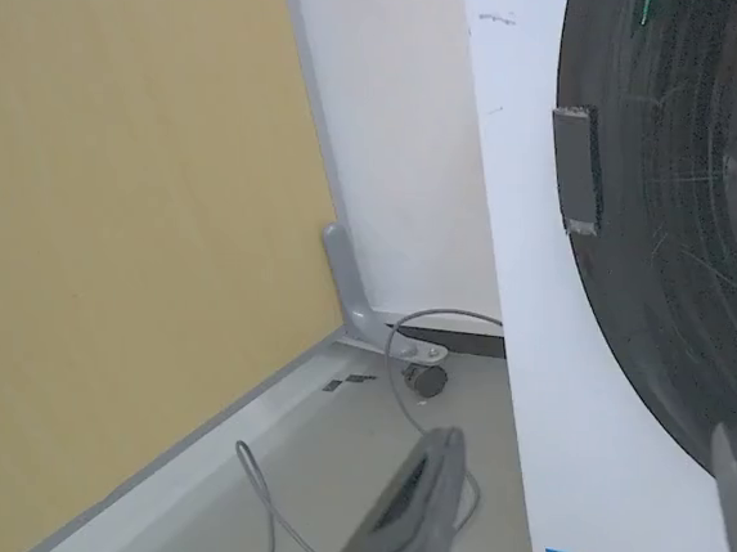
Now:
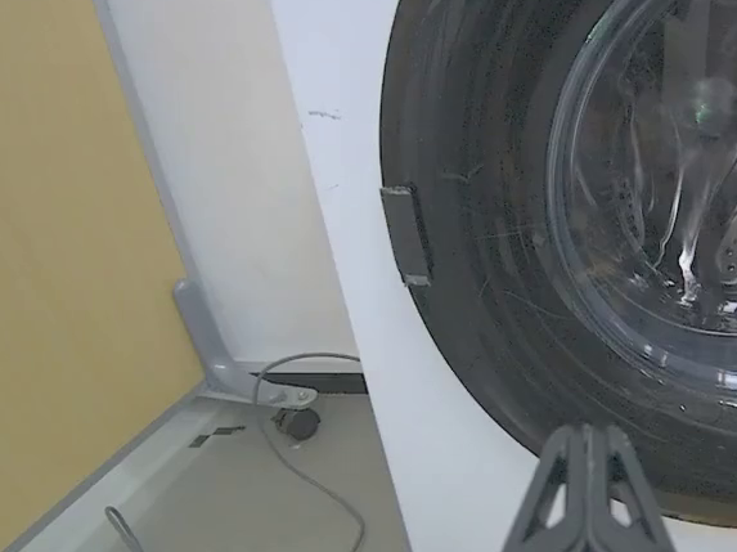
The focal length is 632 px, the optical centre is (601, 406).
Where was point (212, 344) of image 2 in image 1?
[354, 291]
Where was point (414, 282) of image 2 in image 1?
[578, 230]
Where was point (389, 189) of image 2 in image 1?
[563, 111]
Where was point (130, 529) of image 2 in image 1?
[257, 466]
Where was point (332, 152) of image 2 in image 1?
[500, 67]
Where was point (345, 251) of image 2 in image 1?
[501, 190]
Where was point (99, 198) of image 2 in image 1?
[261, 135]
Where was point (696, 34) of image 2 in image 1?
out of view
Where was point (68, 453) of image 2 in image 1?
[210, 384]
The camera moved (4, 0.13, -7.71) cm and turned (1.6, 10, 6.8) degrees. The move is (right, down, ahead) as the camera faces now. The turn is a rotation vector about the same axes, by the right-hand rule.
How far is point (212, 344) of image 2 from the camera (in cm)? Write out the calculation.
In image 1: (354, 291)
Lens distortion: small
Corrected for the turn = (354, 291) rotated by (-1.6, -10, -6.8) degrees = (205, 339)
Disparity in x = 205 - 212 = -7 px, too small to triangulate
Estimated depth ≈ 107.9 cm
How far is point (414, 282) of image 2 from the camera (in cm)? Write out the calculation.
In image 1: (578, 230)
Lens distortion: small
Corrected for the turn = (578, 230) rotated by (-1.6, -10, -6.8) degrees = (446, 255)
Disparity in x = 446 - 414 = 32 px
Pixels from centre = 446 - 601 = -155 px
Depth = (focal length * move right - pixels from centre * move ahead) / disparity = (632 * 4 - (-155) * (-7.71)) / 32 = (2528 - 1195.05) / 32 = 1332.95 / 32 = 41.7 cm
